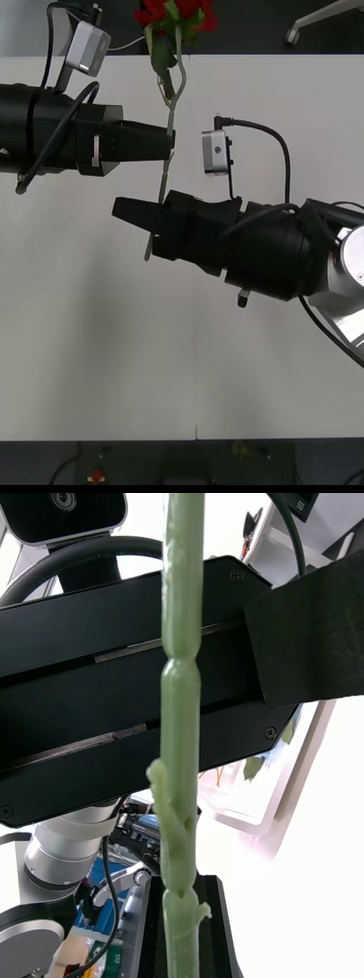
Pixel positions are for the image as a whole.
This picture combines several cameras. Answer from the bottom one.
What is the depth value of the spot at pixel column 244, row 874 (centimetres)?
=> 57.2 cm
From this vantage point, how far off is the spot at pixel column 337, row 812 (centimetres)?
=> 40.8 cm
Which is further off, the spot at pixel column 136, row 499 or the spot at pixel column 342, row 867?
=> the spot at pixel column 136, row 499
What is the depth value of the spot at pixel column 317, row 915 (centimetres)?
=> 37.3 cm
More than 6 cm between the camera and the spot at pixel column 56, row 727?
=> yes
